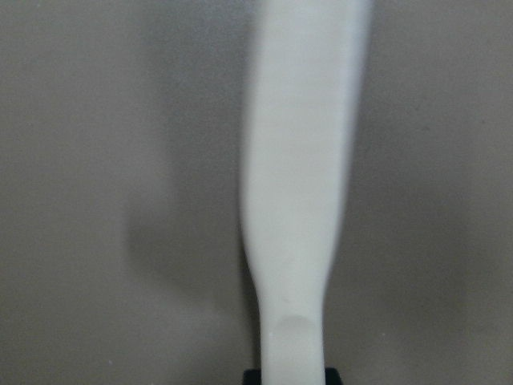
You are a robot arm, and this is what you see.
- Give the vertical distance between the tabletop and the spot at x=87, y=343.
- Its height is 0.0 inches.
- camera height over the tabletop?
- The camera is at 7.8 inches.
